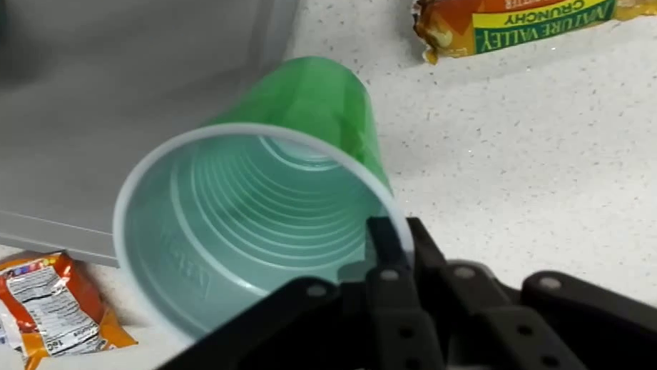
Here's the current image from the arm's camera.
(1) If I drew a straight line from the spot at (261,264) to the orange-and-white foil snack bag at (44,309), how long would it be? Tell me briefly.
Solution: roughly 10.9 in
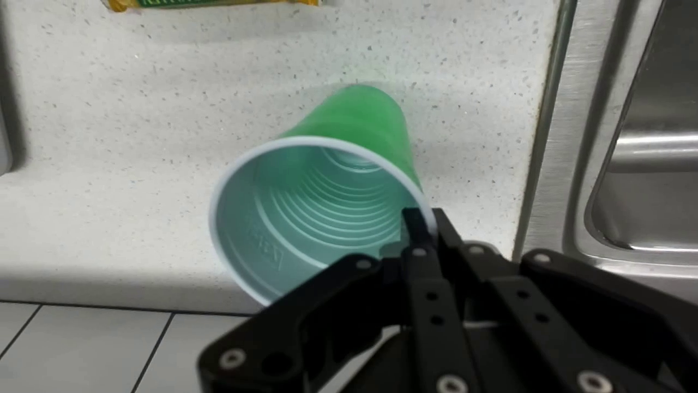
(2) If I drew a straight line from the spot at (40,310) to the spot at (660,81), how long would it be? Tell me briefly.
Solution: roughly 29.5 in
